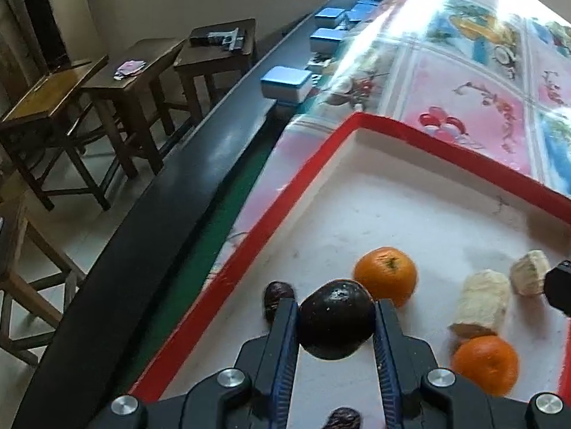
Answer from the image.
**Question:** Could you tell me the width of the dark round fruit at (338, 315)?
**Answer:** About 3 centimetres across.

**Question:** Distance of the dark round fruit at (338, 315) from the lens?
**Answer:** It's 11 centimetres away.

